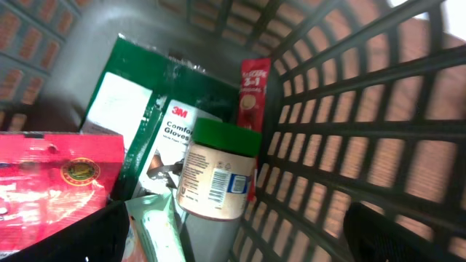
[request] To center the dark green packet seen at [175, 82] on the gripper's axis, what sideways and vertical motion is required?
[reply] 6.3 cm to the left, then 0.8 cm up
[request] What lateral offset separates the seasoning jar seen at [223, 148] from the gripper's fingertips?
[reply] 0.9 cm to the left
[request] Figure out whether the crinkled red snack packet seen at [60, 167] lies left or right of the hand.
[reply] left
[request] Tell me how far into the scene the crinkled red snack packet seen at [60, 167] sits, measured from the camera.
[reply] approximately 19.8 cm
